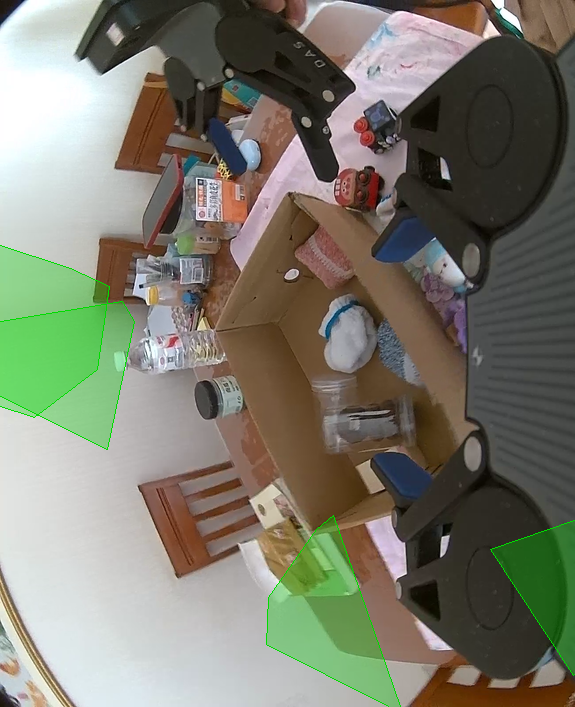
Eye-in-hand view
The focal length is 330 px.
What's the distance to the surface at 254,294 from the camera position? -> Estimated at 40.4 cm.
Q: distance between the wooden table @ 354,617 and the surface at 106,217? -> roughly 147.5 cm
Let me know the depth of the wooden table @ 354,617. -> 45.2 cm, roughly.
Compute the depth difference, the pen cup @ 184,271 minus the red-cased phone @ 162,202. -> My estimate is 16.7 cm.
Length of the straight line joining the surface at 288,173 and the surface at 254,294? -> I get 19.4 cm.
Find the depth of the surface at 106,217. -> That's 106.3 cm.
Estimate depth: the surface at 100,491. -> That's 101.7 cm.
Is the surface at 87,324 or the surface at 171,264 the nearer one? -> The surface at 171,264 is closest.
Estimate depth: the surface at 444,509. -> Somewhere near 6.7 cm.
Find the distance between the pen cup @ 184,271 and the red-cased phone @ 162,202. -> Straight line: 18.0 cm.
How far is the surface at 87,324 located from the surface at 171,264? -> Just about 109.7 cm.
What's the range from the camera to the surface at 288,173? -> I'd say 42.7 cm.
